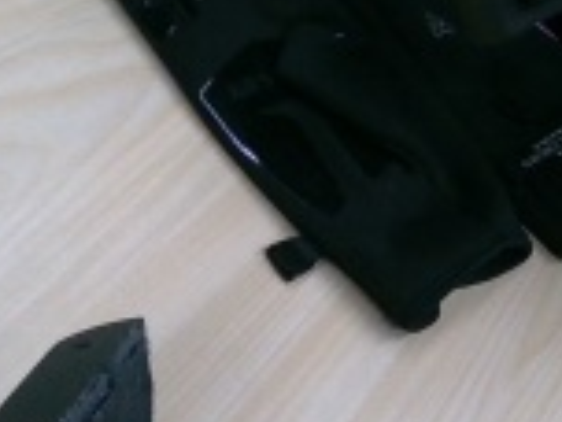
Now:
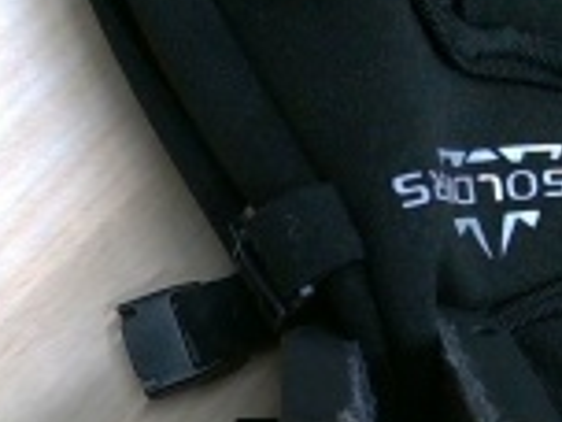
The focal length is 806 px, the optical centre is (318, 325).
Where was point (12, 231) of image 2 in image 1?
[107, 276]
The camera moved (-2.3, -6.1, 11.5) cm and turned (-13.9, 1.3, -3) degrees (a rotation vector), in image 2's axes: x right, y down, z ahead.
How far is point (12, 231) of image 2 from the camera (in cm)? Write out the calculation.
Match in image 1: (107, 276)
Lens distortion: small
With the camera's turn undone = (107, 276) rotated by (13.9, -1.3, 3) degrees = (85, 59)
Parallax in y = 59 - 231 = -172 px
Pixels from centre = 59 - 325 = -266 px
Depth = (focal length × move down - pixels from centre × move ahead) / parallax = (806 × (-6.1) - (-266) × 11.5) / (-172) = (-4916.6 - (-3059)) / (-172) = -1857.6 / (-172) = 10.8 cm
